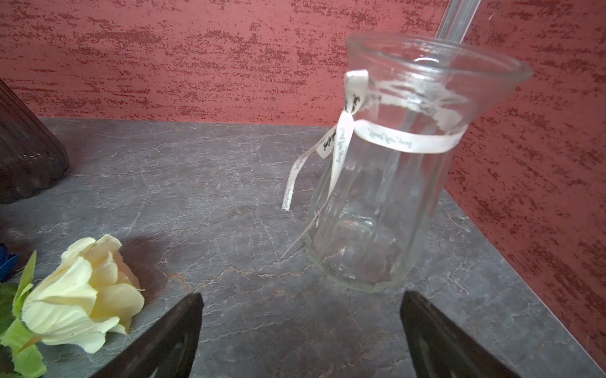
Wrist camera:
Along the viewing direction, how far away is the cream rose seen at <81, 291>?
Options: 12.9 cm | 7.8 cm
12.9 cm
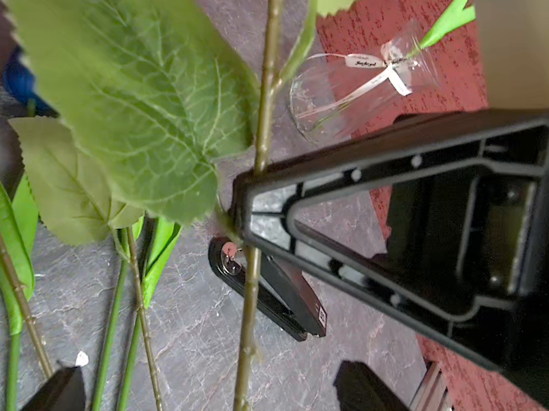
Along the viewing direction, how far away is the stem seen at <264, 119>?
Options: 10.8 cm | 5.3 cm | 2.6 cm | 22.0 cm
10.8 cm
